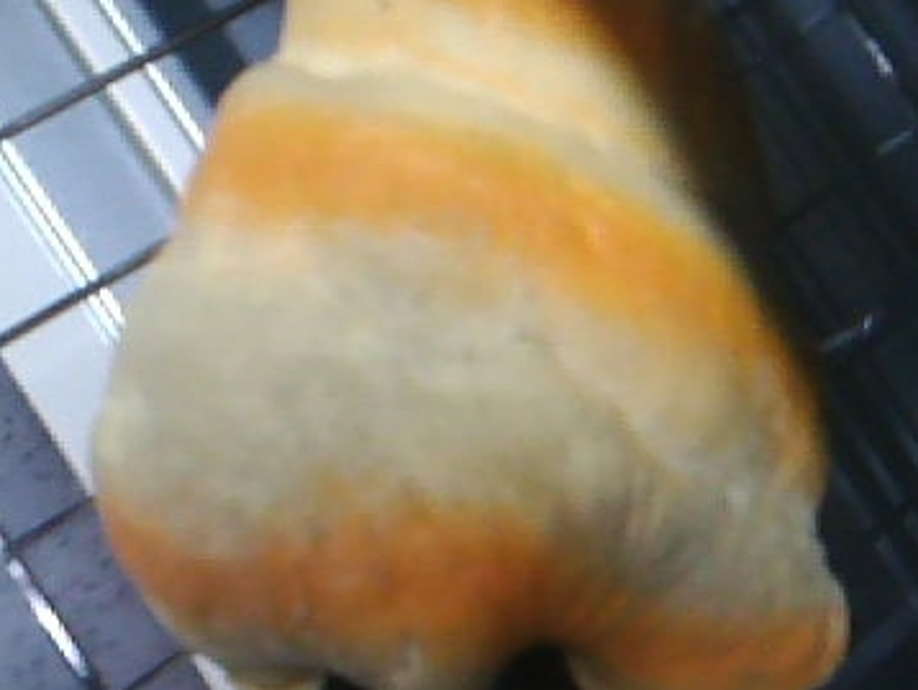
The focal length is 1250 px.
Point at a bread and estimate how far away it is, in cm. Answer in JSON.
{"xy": [460, 403], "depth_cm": 11.2}
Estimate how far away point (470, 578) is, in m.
0.104
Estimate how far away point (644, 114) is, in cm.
13.1
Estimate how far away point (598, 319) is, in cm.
11.9
